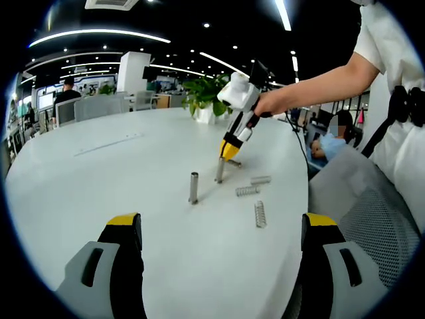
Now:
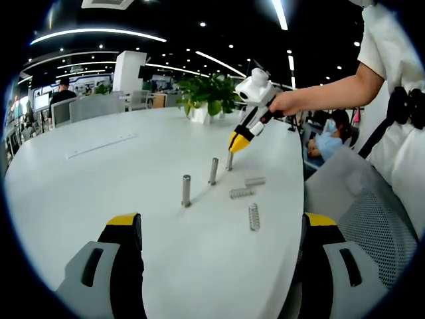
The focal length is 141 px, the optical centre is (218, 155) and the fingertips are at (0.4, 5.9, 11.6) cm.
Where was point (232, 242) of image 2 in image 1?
[238, 240]
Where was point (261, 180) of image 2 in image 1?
[267, 179]
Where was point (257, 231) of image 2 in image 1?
[264, 228]
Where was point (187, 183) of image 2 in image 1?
[195, 180]
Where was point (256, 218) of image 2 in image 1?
[262, 216]
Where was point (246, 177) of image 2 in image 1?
[252, 175]
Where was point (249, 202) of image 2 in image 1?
[255, 200]
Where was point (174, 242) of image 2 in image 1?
[180, 239]
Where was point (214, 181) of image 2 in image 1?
[220, 179]
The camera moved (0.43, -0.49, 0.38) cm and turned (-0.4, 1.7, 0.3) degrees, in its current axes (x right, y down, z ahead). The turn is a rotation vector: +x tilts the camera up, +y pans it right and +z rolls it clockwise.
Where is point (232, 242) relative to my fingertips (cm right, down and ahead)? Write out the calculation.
In image 1: (238, 240)
Lens distortion: too large to triangulate
Depth: about 16.9 cm
Right of the camera: about 2.0 cm
Down from the camera: about 12.3 cm
Offset = (right, down, depth) - fingertips = (2.0, 12.3, 16.9) - (0.4, 5.9, 11.6) = (1.6, 6.4, 5.3) cm
Between the fingers? no
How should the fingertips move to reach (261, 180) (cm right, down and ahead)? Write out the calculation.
In image 1: (267, 179)
Lens distortion: small
Without the rotation = (267, 179) rotated by (0.4, -1.7, -0.3) degrees = (262, 178)
Disparity in y = 178 - 180 = -2 px, too small to triangulate
Depth: about 31.8 cm
Right of the camera: about 10.3 cm
Down from the camera: about 6.0 cm
Offset = (right, down, depth) - fingertips = (10.3, 6.0, 31.8) - (0.4, 5.9, 11.6) = (9.9, 0.1, 20.2) cm
Between the fingers? no
